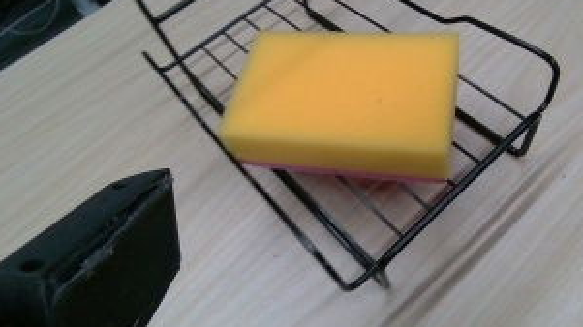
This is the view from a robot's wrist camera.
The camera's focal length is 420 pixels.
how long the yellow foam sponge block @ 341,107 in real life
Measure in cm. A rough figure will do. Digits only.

11

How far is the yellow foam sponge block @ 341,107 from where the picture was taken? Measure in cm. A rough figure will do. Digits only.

20

